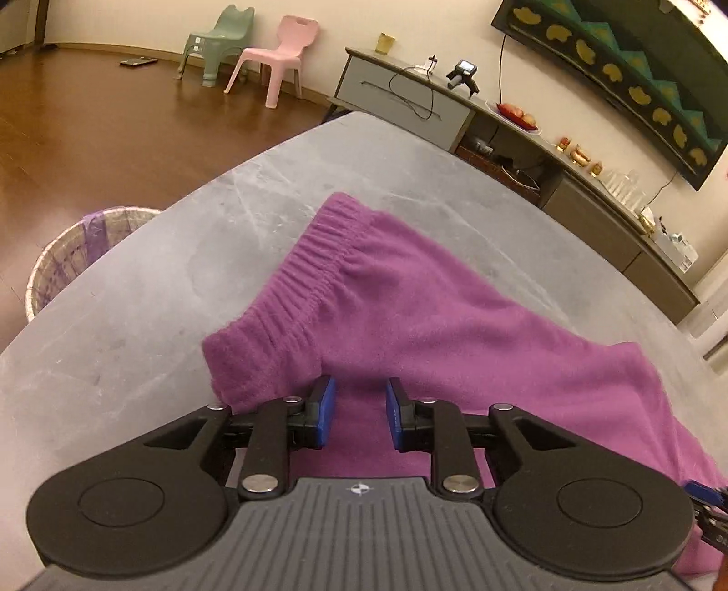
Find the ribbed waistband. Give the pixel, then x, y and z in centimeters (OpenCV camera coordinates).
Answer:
(300,291), at (-3.1, -0.9, 16.4)

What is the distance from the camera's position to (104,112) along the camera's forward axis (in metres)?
1.087

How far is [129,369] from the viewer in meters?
0.146

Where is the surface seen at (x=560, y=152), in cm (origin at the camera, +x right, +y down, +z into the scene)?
(99.6, -80.1, 140.9)

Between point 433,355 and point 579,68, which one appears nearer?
point 433,355

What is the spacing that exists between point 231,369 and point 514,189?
1.575 meters

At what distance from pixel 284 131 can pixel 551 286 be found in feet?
4.669

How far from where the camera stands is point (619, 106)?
1.086 metres

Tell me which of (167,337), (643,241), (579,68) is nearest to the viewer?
(167,337)

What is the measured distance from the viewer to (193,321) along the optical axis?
0.178 meters

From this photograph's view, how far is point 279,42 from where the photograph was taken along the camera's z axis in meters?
1.522

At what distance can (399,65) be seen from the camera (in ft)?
4.150

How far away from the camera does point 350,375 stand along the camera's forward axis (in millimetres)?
159

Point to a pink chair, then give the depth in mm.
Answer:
[277,59], 1357 mm

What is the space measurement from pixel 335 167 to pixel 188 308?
236 mm

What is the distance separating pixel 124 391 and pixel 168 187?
1.029m

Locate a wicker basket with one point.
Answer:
[83, 261]

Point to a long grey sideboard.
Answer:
(500, 127)

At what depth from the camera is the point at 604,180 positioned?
1398 millimetres

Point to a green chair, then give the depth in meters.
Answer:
(218, 41), 1.345 meters

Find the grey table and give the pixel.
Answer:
(159, 282)

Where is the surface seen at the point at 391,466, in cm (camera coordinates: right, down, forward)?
(1.2, 7.2, 14.7)

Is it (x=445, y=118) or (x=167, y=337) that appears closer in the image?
(x=167, y=337)
